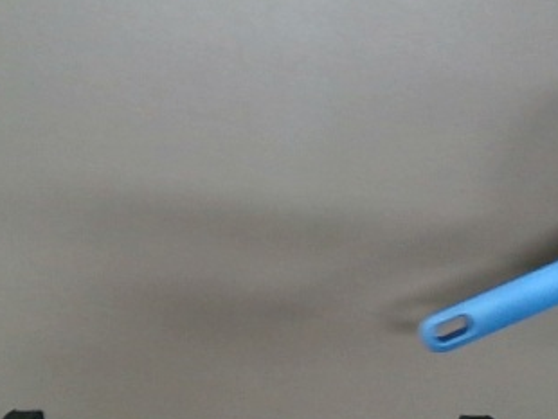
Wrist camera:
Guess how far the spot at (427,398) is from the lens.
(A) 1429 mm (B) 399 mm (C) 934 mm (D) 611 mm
(D) 611 mm
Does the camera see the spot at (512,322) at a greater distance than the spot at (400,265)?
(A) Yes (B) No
(B) No
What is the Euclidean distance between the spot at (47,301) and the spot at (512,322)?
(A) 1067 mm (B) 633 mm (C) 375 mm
(C) 375 mm
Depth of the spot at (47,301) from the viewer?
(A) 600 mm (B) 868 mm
(A) 600 mm
